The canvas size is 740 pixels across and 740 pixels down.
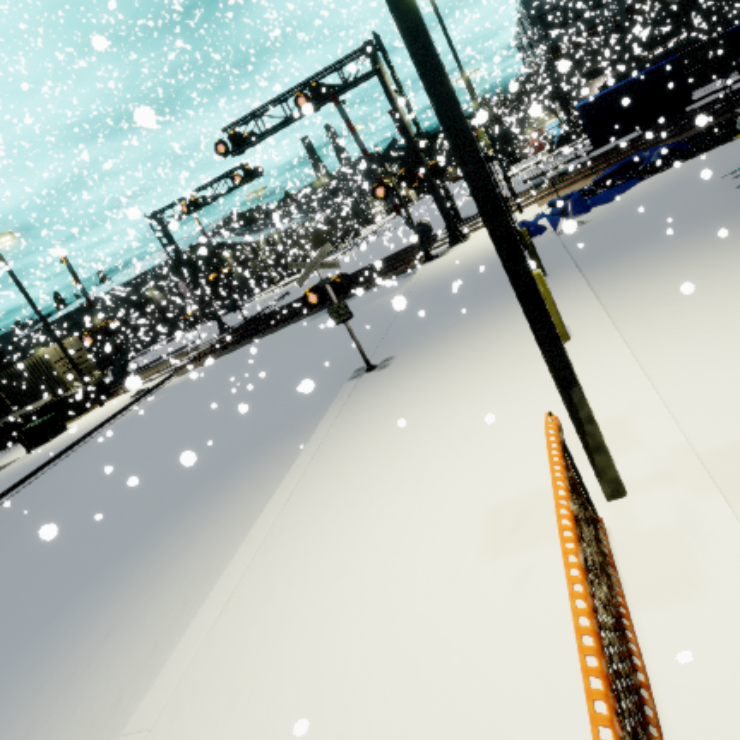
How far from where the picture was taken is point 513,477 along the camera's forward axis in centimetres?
559

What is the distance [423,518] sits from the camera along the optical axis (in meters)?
5.76

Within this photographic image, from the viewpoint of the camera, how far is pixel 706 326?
6.63 meters

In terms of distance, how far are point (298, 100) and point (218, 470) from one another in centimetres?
1669

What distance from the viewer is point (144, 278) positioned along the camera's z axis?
6565cm

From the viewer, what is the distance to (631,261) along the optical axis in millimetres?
10411

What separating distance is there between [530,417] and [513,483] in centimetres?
129

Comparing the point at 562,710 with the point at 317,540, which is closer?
the point at 562,710

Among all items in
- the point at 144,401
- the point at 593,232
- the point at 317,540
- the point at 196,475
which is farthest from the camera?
the point at 144,401

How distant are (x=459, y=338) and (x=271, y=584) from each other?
6241 mm

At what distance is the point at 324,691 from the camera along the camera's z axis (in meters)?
4.38

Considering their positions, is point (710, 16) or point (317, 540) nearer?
point (317, 540)

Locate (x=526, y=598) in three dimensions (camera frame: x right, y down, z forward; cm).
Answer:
(119, 170, 411)

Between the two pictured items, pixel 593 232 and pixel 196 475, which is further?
pixel 593 232

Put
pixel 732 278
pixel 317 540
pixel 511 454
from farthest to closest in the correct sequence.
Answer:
1. pixel 732 278
2. pixel 317 540
3. pixel 511 454

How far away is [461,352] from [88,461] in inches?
602

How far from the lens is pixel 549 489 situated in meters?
5.12

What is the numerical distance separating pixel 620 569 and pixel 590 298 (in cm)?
628

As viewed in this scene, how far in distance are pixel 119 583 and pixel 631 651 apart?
8077mm

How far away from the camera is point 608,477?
14.6 feet

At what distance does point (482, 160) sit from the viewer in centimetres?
372

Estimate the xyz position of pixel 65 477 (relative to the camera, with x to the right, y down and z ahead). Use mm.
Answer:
(-9849, 3424, 19267)

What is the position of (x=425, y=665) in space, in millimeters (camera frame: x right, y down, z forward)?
(423, 2115, 4069)
